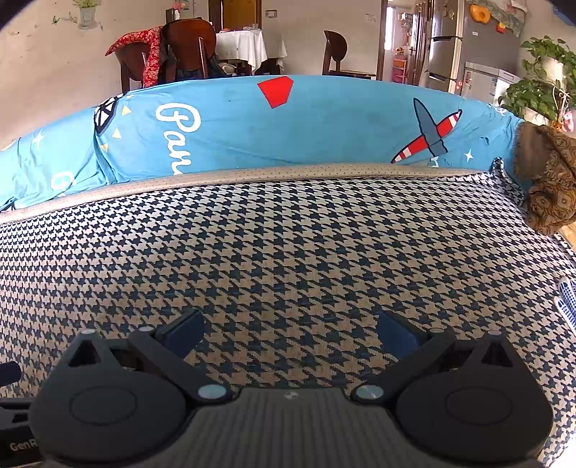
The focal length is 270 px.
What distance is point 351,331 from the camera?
24.8cm

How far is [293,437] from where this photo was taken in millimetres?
44

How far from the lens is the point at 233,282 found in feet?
0.960

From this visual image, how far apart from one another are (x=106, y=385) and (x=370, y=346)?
228 millimetres

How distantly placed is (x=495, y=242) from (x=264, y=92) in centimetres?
45.2

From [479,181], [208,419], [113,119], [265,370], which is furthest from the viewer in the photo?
[479,181]

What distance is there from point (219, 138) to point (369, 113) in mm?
275

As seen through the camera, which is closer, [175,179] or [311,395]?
[311,395]

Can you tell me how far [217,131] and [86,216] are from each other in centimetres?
28.3

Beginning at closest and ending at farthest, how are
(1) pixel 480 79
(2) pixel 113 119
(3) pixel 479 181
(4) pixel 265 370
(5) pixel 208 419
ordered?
(5) pixel 208 419 → (4) pixel 265 370 → (2) pixel 113 119 → (3) pixel 479 181 → (1) pixel 480 79

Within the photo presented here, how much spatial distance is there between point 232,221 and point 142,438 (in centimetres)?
33.6

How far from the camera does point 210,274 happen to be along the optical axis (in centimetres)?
29.8

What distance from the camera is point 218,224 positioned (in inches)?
14.00

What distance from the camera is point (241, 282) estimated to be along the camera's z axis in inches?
11.52

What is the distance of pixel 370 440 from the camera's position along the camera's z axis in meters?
0.041

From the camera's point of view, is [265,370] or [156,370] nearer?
[156,370]

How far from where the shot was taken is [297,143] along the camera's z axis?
0.445m

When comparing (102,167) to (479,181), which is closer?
(102,167)

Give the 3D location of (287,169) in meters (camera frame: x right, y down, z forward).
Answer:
(-0.004, -0.138, 0.447)

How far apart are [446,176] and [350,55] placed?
3.770 m

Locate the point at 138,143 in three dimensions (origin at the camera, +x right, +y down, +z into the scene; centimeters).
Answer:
(-27.7, -19.6, 40.6)

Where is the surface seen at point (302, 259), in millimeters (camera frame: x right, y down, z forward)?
(14, 11, 316)

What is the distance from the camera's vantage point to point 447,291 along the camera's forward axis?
27.2 cm
